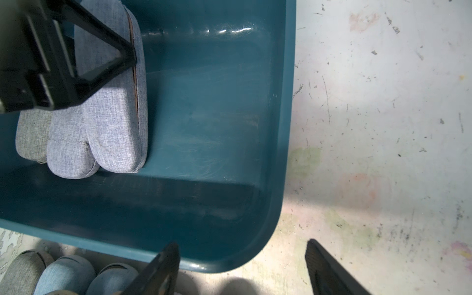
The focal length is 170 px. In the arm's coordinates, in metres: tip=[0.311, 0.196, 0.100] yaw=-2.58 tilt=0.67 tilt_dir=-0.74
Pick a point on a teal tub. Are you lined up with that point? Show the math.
Teal tub: at (202, 198)
Going straight down, the gripper lands at: (243, 234)
Gap right in the picture ≈ -0.057 m
Gap up in the picture ≈ 0.016 m
Picture right, in the arm's axes = (cos(yaw), sin(yaw)) = (cos(-2.58), sin(-2.58)) = (-0.846, -0.533)
Picture up, in the arm's axes = (-sin(yaw), cos(yaw)) = (0.533, -0.846)
Move = gap right × picture right + gap up × picture up = -0.057 × (-0.846, -0.533) + 0.016 × (0.533, -0.846) = (0.057, 0.017) m
New position = tip + move = (0.311, 0.196) + (0.057, 0.017) = (0.368, 0.213) m
Distance to move = √(0.057² + 0.017²) = 0.059 m
Lined up (within 0.02 m)? 0.059 ≥ 0.02, so no
